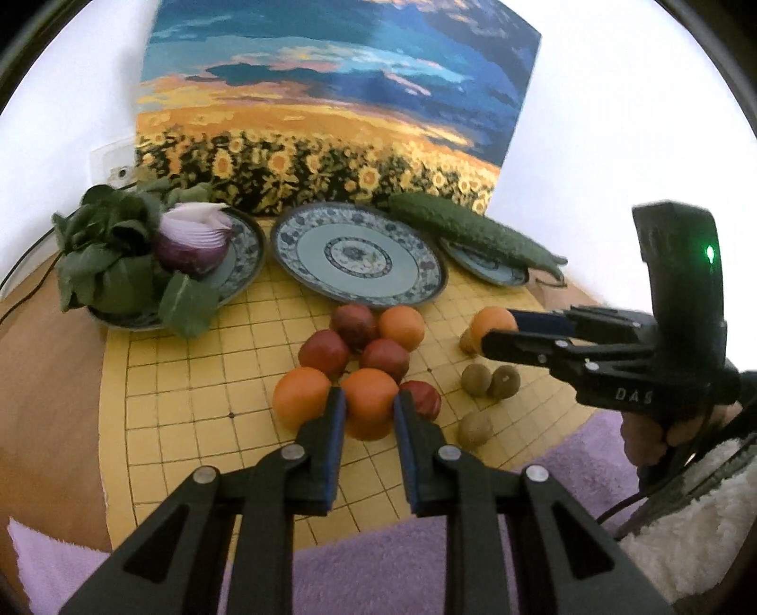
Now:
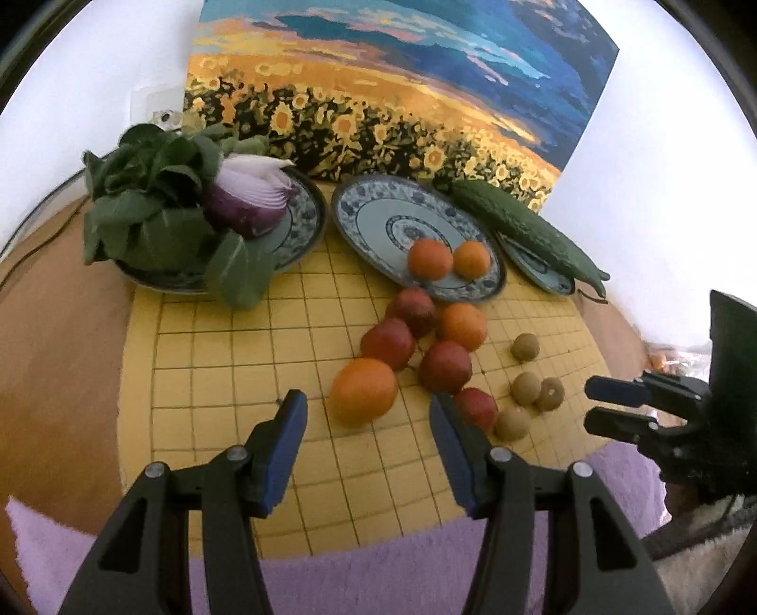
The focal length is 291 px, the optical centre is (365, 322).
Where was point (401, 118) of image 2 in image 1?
[330, 146]
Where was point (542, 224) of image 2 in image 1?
[484, 222]
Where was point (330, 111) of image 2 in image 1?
[264, 151]
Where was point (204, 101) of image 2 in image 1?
[153, 155]
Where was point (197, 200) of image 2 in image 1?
[147, 248]
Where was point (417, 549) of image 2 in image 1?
[374, 543]
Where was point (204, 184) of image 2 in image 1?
[150, 234]
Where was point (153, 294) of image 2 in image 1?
[122, 333]
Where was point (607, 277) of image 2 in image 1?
[563, 261]
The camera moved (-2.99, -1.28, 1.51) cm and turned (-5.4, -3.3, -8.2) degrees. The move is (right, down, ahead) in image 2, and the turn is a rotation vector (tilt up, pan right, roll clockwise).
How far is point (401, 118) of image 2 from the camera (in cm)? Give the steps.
Same point in image 1: (330, 146)
Lens distortion: too large to triangulate
Depth by eye ≈ 24.6 cm
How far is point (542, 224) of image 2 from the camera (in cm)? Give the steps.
Same point in image 1: (484, 222)
Lens distortion: too large to triangulate
Depth by eye ≈ 29.9 cm
